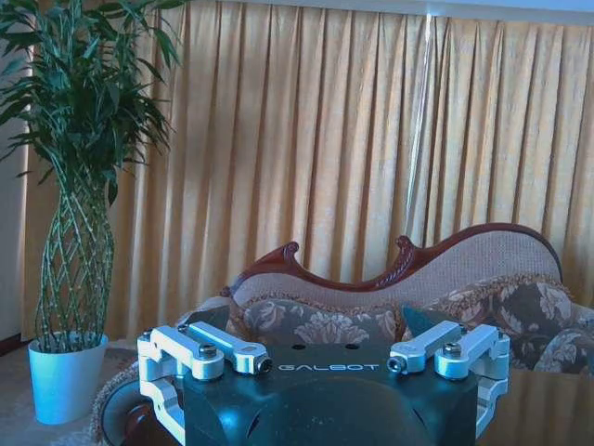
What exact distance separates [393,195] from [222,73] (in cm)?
135.4

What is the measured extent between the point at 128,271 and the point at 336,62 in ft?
6.33

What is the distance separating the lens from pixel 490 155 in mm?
2370

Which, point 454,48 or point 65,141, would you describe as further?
point 454,48

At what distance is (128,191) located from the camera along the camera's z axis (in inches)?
94.98

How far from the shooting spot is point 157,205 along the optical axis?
241.2 centimetres

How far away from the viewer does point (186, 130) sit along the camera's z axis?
93.85 inches

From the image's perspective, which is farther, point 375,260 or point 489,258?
point 375,260

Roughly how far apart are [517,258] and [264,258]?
4.053ft

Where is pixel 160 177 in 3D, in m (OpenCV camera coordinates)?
(-0.910, -0.328, 2.403)

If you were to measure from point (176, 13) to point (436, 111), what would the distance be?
5.843 ft

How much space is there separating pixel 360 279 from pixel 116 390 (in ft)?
5.53

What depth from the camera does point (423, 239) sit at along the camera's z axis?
237.3cm

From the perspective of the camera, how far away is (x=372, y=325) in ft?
5.25

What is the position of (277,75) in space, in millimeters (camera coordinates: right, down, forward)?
(-138, -980, 2354)

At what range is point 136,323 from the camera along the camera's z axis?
244.1 centimetres

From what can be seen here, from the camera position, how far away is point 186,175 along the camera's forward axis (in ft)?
7.88

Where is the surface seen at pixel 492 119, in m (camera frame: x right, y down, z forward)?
(1.261, -0.704, 2.361)

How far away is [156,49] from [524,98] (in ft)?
7.89

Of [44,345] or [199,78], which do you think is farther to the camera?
[199,78]

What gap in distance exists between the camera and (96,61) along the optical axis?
162.0cm
